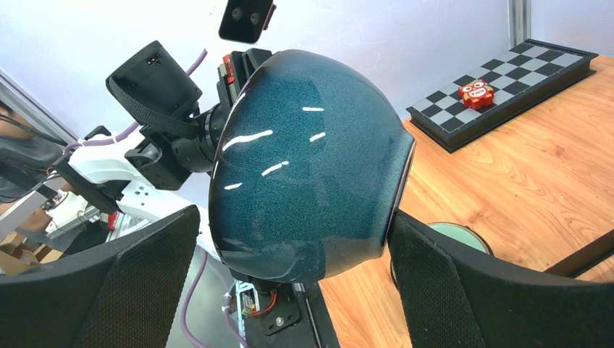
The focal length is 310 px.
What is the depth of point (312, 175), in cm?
11.4
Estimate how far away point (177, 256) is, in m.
0.124
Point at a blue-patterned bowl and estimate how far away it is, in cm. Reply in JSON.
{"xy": [314, 155], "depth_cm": 11.5}
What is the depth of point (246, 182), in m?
0.114
